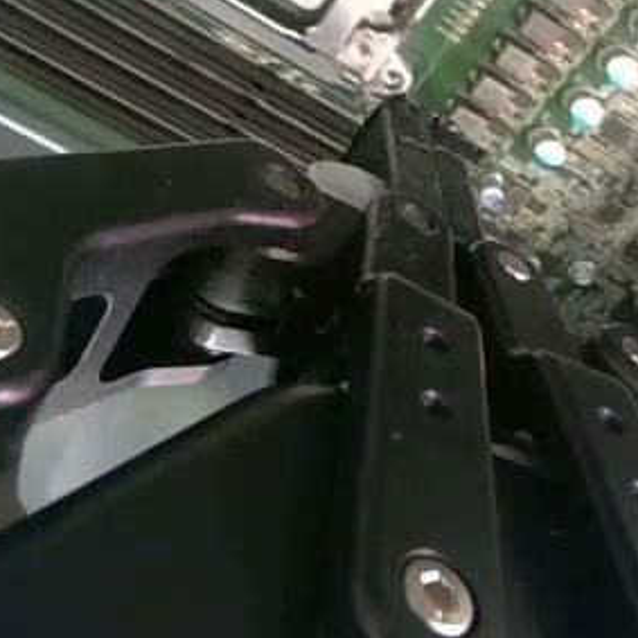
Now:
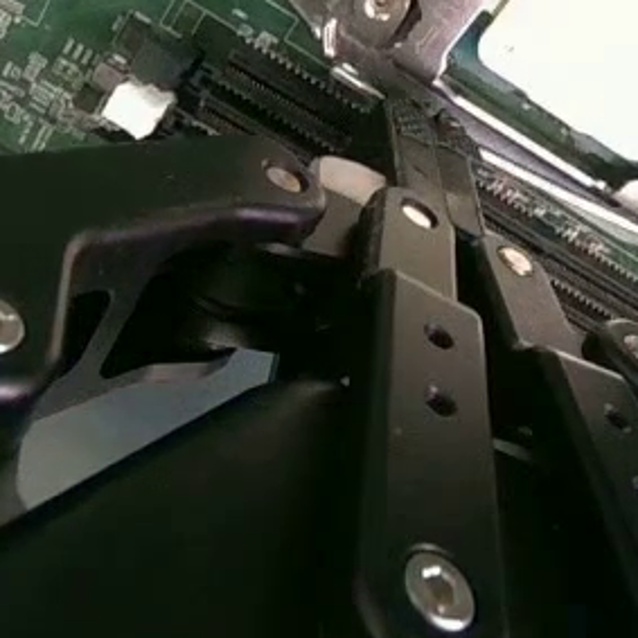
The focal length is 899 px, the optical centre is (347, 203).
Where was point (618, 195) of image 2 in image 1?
[307, 39]
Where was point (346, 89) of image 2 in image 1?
out of view
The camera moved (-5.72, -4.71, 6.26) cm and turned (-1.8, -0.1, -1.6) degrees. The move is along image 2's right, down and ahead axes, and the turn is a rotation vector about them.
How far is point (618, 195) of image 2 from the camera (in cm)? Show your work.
In image 1: (307, 39)
Lens distortion: small
Without the rotation = (307, 39) rotated by (1.8, 0.1, 1.6) degrees = (313, 9)
Shift in x = 313 − 618 = -305 px
Pixels from centre = 313 − 347 = -34 px
Depth = (focal length × move right − pixels from centre × move ahead) ÷ shift = (899 × (-5.72) − (-34) × 6.26) ÷ (-305) = (-5142.28 − (-212.84)) ÷ (-305) = -4929.44 ÷ (-305) = 16.2 cm
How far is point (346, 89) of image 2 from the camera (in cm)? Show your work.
In image 1: out of view, so can't triangulate
Estimated depth ≈ 15.8 cm
